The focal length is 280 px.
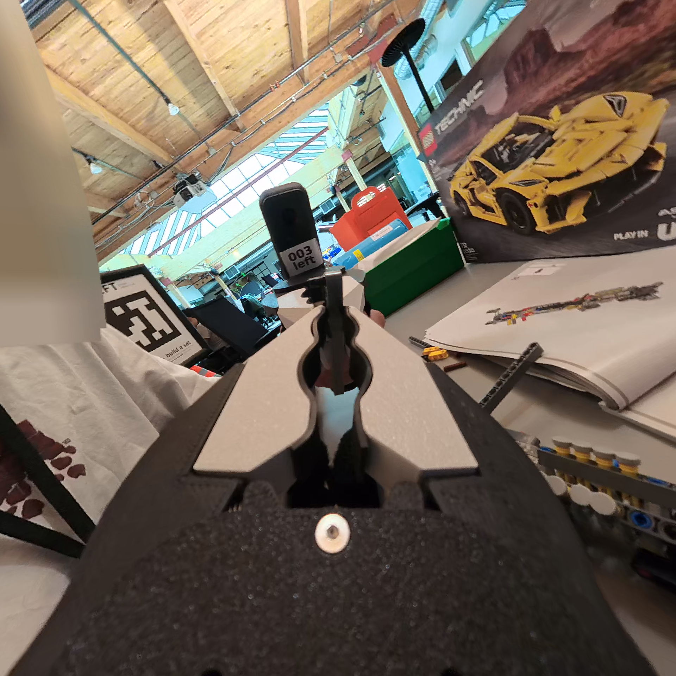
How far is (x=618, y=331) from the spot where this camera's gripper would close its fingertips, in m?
0.21

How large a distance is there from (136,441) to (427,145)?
2.054ft

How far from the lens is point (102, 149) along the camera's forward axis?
3.57 m

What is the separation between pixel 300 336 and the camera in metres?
0.11

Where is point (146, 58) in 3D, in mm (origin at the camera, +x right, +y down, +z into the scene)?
(-1967, -2881, 2921)

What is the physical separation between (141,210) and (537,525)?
19.874ft

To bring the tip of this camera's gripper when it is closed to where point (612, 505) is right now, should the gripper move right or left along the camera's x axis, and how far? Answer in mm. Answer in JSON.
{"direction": "right", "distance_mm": 105}

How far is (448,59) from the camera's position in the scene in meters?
4.62

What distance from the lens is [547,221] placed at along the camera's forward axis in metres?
0.37

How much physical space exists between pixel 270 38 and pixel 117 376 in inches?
199.61

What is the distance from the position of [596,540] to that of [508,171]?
1.358 ft

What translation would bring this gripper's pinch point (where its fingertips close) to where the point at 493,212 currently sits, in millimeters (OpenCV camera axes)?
(243, -181, 290)

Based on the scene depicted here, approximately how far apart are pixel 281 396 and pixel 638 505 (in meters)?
0.15

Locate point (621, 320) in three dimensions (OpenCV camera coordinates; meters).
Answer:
(0.214, -0.013, 0.213)

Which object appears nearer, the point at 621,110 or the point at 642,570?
the point at 642,570

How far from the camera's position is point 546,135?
31.3 cm

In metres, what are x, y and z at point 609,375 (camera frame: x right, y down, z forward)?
(0.166, 0.023, 0.174)

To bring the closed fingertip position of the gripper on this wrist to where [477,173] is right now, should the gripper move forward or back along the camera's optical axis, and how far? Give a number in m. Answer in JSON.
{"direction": "forward", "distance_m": 0.276}

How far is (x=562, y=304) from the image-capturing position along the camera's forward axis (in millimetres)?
286

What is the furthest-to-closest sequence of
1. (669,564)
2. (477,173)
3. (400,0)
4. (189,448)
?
(400,0) > (477,173) > (669,564) > (189,448)

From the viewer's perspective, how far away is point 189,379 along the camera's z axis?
1.406ft

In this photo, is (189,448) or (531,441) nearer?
(189,448)

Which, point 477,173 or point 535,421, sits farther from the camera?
point 477,173

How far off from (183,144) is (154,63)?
142.3cm

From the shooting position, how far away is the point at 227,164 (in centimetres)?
472.9

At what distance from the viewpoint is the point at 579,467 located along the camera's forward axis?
0.13 meters

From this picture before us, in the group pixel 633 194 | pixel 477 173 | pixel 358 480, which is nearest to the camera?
pixel 358 480
